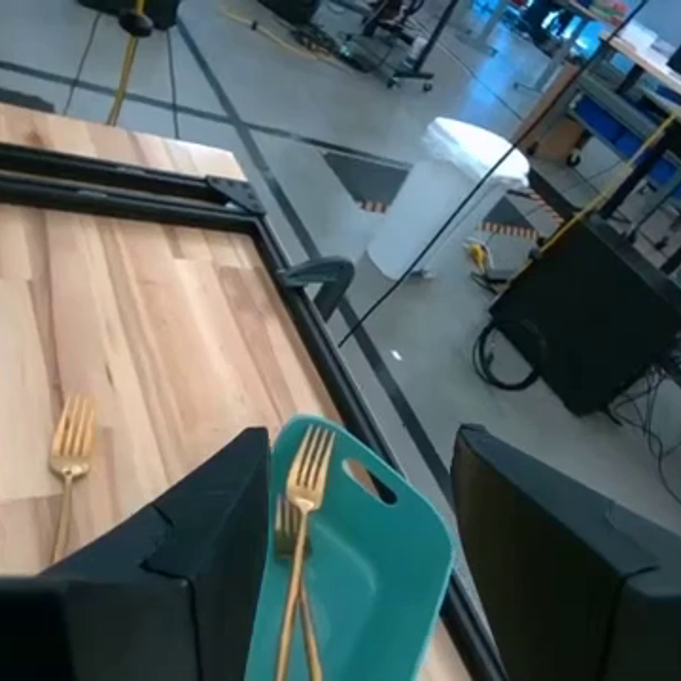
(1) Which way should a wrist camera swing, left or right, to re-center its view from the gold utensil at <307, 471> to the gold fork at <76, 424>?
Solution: left
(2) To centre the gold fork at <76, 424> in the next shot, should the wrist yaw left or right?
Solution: left
